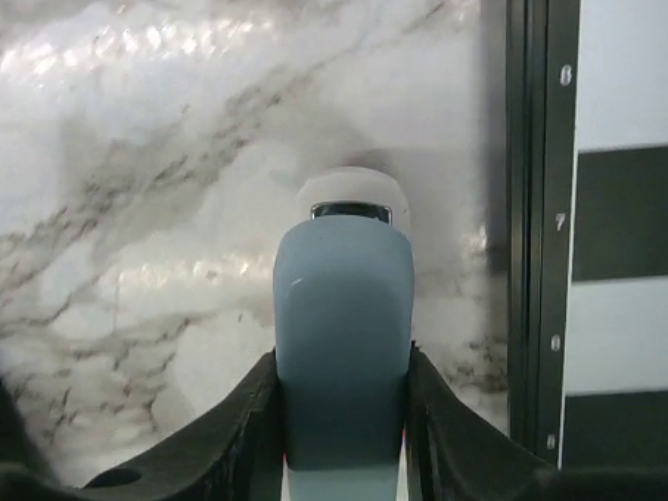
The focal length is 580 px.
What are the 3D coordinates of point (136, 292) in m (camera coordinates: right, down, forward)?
(-0.062, 0.013, 0.186)

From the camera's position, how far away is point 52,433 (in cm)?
21.2

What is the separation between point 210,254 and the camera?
17.9 centimetres

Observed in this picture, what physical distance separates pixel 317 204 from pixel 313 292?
4.1cm

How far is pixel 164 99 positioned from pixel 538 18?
9.8 centimetres

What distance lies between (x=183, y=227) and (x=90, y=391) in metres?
0.07

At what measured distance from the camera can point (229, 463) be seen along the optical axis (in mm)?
86

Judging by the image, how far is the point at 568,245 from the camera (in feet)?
0.48

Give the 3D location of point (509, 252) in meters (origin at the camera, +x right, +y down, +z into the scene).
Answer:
(0.047, 0.001, 0.152)

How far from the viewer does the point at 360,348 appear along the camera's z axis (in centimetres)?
12.1

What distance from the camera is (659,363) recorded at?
15.7 cm

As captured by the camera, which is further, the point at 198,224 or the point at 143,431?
the point at 143,431

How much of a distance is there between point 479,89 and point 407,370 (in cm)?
7.8

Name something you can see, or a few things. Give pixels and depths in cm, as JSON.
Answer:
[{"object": "blue tube", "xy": [341, 279], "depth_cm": 11.5}]

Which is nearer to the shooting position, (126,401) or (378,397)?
(378,397)

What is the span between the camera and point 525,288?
0.502 ft

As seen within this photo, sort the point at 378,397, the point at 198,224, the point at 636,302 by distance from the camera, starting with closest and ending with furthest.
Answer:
the point at 378,397, the point at 636,302, the point at 198,224

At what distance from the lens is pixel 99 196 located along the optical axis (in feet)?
0.57
